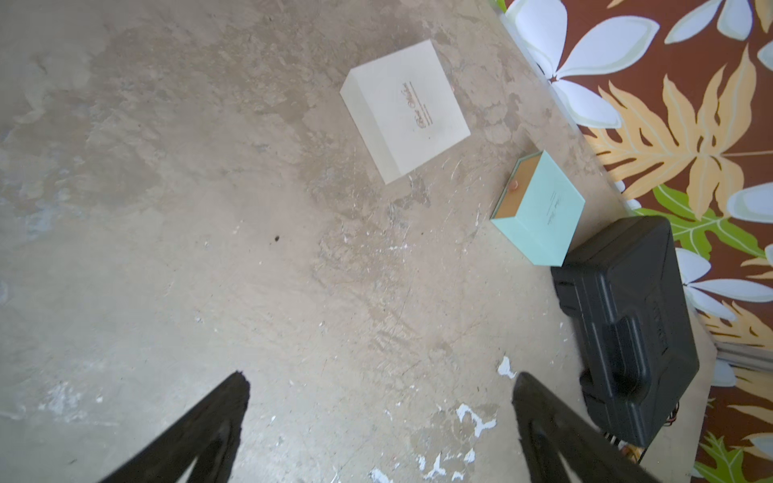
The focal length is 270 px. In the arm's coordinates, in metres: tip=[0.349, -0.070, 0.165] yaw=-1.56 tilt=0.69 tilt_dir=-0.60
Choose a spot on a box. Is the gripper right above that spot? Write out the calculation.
Box: at (395, 91)
Going straight down, the gripper lands at: (307, 313)
Gap right in the picture ≈ 0.065 m
Gap up in the picture ≈ 0.180 m
Picture right, in the arm's axes = (cos(yaw), sin(yaw)) = (cos(-1.56), sin(-1.56)) = (0.011, -1.000)
Picture up, in the arm's axes = (-sin(yaw), cos(yaw)) = (1.000, 0.011)
Move = gap right × picture right + gap up × picture up = 0.065 × (0.011, -1.000) + 0.180 × (1.000, 0.011) = (0.181, -0.063) m
Goal = tip + move = (0.349, -0.070) + (0.181, -0.063) = (0.530, -0.133) m
Distance to move = √(0.181² + (-0.063)²) = 0.192 m
Lined up (within 0.02 m)? 0.192 ≥ 0.02, so no
